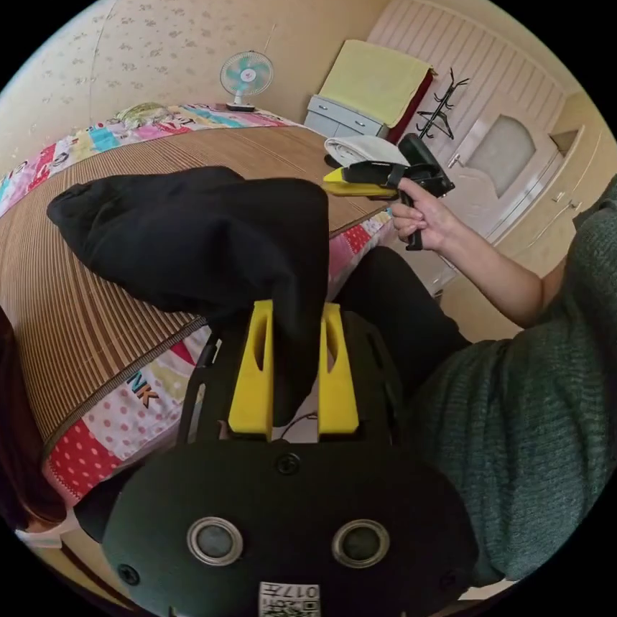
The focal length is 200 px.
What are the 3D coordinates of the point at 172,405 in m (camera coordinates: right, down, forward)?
(-0.174, 0.127, 0.207)

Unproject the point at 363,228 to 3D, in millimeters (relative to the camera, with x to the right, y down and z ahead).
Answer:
(163, -231, 552)

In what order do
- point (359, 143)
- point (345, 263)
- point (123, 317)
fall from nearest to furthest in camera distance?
point (123, 317)
point (345, 263)
point (359, 143)

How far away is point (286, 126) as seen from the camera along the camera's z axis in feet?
3.136

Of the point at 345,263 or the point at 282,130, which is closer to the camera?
the point at 345,263

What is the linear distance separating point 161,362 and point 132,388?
2.10 inches

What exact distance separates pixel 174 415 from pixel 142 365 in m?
0.078

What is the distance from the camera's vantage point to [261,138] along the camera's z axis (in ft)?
2.336

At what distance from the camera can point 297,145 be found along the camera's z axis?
0.777 m

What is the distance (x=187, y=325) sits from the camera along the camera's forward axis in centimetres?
24.1

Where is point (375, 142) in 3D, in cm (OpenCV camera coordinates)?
(31.2, -74.3, 70.0)

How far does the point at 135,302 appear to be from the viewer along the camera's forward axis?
0.727 ft

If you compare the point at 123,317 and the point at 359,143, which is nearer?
the point at 123,317

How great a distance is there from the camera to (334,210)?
0.531m

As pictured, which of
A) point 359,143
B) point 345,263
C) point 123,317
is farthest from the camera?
point 359,143

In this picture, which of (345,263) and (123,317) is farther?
(345,263)

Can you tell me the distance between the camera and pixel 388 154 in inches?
26.60

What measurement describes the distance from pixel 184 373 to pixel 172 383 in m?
0.022

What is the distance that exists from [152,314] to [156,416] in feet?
0.453

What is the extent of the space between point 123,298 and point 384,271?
532mm

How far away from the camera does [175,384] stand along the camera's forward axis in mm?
214

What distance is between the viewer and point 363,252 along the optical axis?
52.6 centimetres

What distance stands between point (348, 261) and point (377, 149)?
0.631 metres
